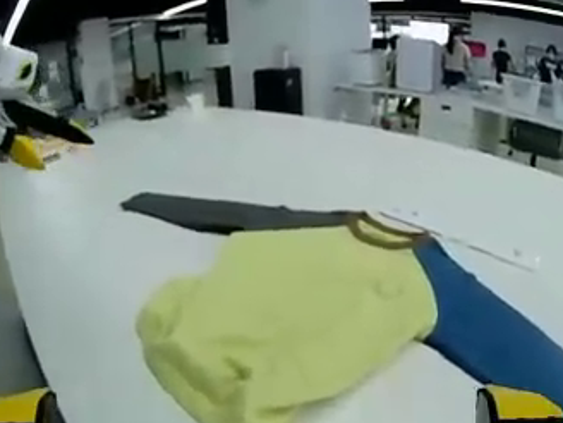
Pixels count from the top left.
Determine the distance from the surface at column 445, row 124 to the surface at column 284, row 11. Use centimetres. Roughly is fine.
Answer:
About 169 cm
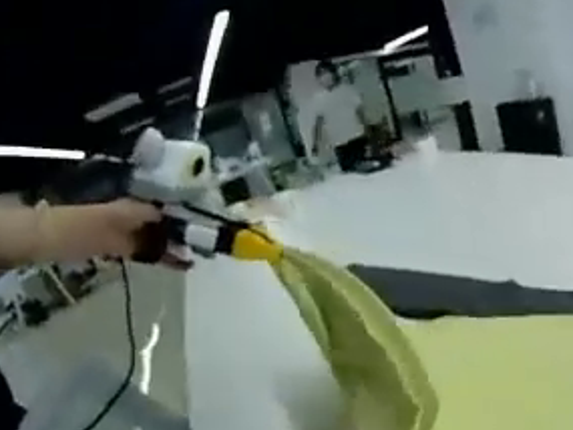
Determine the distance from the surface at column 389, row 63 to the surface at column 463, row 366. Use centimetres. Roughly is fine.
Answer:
About 638 cm
